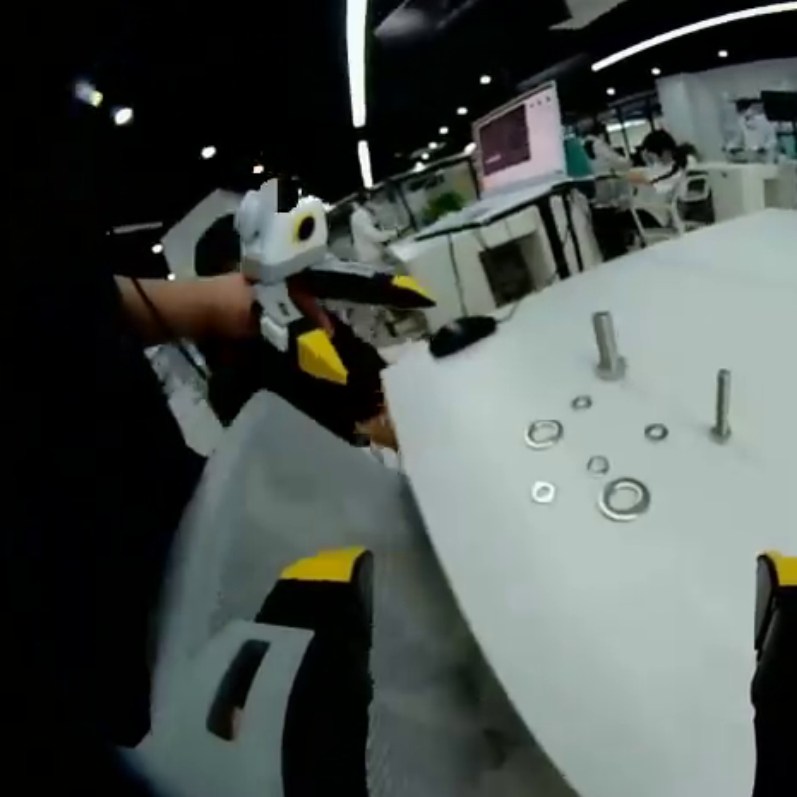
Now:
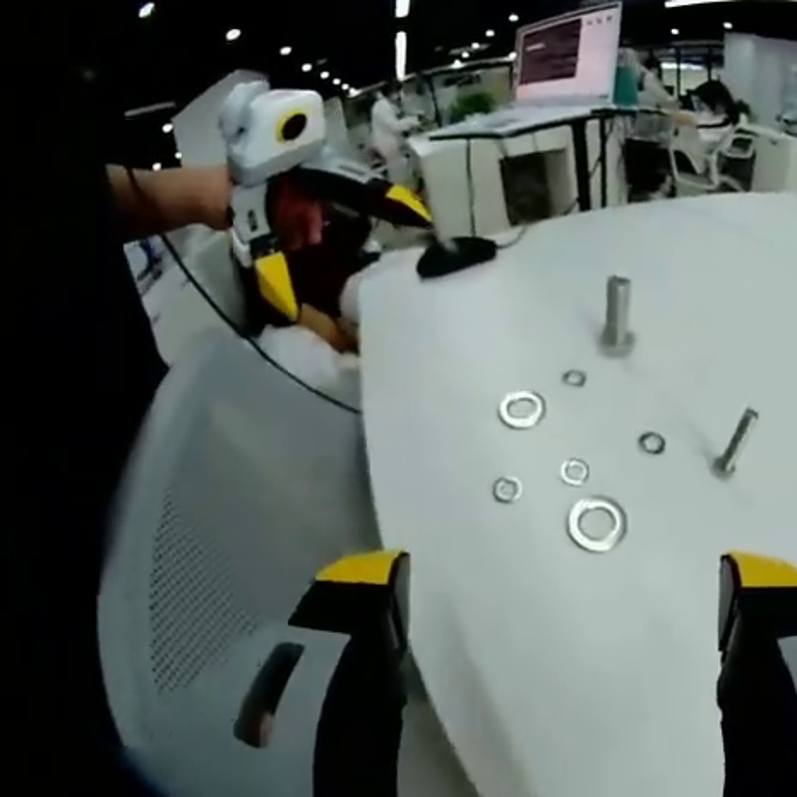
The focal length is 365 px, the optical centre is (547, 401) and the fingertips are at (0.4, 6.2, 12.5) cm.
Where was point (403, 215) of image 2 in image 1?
[412, 299]
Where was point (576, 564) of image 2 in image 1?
[610, 535]
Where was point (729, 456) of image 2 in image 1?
[721, 421]
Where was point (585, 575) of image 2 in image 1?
[619, 542]
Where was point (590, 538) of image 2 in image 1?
[619, 511]
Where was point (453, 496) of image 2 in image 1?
[496, 510]
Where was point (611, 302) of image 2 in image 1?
[599, 334]
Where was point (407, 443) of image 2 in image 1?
[449, 481]
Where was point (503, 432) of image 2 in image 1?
[529, 454]
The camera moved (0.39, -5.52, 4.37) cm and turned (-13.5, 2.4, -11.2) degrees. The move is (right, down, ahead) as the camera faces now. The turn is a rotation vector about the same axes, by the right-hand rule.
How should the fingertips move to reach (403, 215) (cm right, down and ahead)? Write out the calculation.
In image 1: (412, 299)
Lens distortion: too large to triangulate
Estimated depth ≈ 24.4 cm
Right of the camera ≈ -11.3 cm
Down from the camera ≈ -14.7 cm
From the fingertips = (right, down, depth) − fingertips = (-11.3, -14.7, 24.4) − (0.4, 6.2, 12.5) = (-11.7, -20.9, 11.9) cm
Between the fingers? no
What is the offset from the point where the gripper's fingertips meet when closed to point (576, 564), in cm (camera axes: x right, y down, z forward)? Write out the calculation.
In image 1: (610, 535)
Lens distortion: small
Corrected for the turn = (610, 535) rotated by (13.5, -2.4, 11.2) degrees = (574, 451)
Disparity in y = 451 − 564 = -113 px
Pixels from centre = 451 − 401 = 50 px
Depth = (focal length × move down − pixels from centre × move ahead) ÷ disparity = (365 × (-5.52) − 50 × 4.37) ÷ (-113) = (-2014.8 − 218.5) ÷ (-113) = -2233.3 ÷ (-113) = 19.8 cm
Right of the camera ≈ 1.7 cm
Down from the camera ≈ 9.5 cm
From the fingertips = (right, down, depth) − fingertips = (1.7, 9.5, 19.8) − (0.4, 6.2, 12.5) = (1.3, 3.3, 7.3) cm
Between the fingers? no
